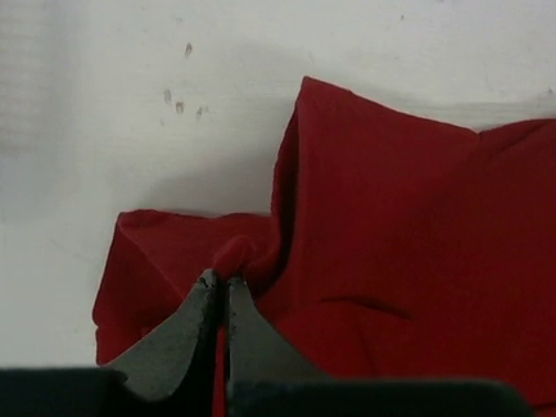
The camera's distance to the surface at column 8, row 290 comes out to 34.5 centimetres.
The Euclidean distance from the surface at column 313, row 51 to the surface at column 8, row 290 measures 26.9 centimetres.
A straight line from the surface at column 159, row 100 to the surface at column 166, row 244 would be 9.6 centimetres long.
In this image, the depth of the surface at column 31, row 150 is roughly 33.5 centimetres.
The estimated depth of the surface at column 313, row 51 from the camera is 32.5 centimetres.
The surface at column 456, row 113 sits 32.7 centimetres from the camera.
